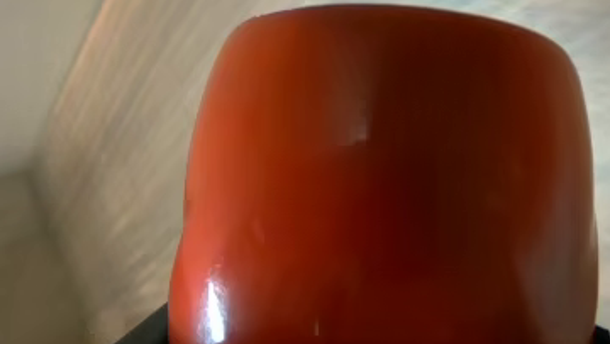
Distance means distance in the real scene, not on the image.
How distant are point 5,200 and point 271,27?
1.012 m

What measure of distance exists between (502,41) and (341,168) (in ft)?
0.086

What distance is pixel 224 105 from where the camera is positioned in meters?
0.074

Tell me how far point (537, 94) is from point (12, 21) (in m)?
0.582

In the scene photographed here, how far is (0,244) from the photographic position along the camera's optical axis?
0.936m

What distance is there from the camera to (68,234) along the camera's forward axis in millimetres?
879

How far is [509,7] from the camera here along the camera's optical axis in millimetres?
242

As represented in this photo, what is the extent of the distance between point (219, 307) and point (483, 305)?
31mm

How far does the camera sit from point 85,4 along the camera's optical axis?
0.563 meters

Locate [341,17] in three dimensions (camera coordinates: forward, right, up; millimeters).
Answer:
(69, 5, 20)

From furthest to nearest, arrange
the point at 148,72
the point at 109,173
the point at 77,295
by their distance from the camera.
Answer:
the point at 77,295 > the point at 109,173 > the point at 148,72

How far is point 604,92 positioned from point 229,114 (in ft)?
0.668

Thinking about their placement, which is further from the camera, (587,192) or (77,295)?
(77,295)

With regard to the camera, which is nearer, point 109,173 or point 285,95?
point 285,95

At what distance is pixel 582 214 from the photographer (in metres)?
0.070

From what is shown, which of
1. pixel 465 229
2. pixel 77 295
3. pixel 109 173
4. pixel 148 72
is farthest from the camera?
pixel 77 295

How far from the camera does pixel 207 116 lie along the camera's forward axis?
0.252 feet

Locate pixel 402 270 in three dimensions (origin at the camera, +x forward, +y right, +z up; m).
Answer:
(0.063, 0.011, -0.011)

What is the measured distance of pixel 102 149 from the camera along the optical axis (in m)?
0.684

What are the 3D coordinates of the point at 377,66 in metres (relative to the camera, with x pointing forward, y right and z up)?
(0.065, 0.009, 0.013)

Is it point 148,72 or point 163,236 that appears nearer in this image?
point 148,72

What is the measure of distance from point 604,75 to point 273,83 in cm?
20.0

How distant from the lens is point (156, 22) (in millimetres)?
500
